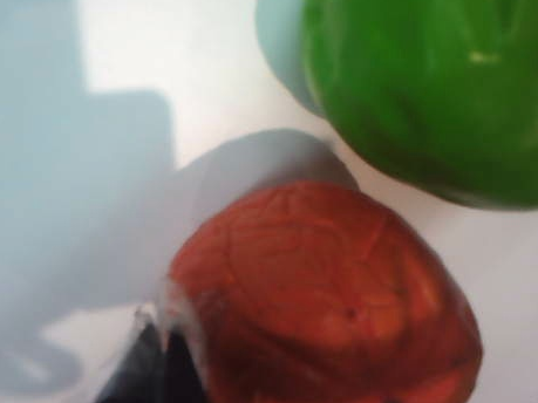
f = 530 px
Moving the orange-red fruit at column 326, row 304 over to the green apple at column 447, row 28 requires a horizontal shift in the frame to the right.
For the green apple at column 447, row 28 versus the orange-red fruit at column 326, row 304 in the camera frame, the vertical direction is up.
